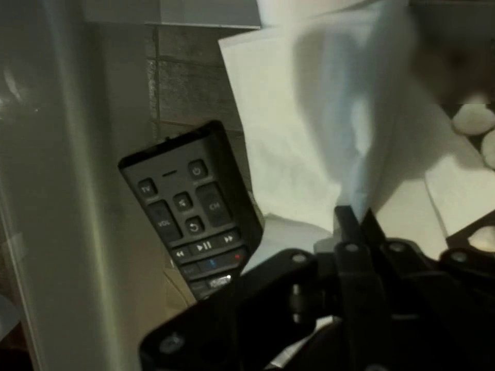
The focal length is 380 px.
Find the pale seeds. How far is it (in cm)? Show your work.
Pixel: (494, 148)
Opposite edges: (493, 129), (493, 169)
Apparent size = 169 - 129 = 40 px
Physical size ~ 2.1 cm
Distance = focal length * physical size / apparent size = 380 * 2.1 / 40 = 19.9 cm
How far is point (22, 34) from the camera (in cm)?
19.5
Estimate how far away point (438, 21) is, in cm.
17.3
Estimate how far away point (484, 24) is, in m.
0.171
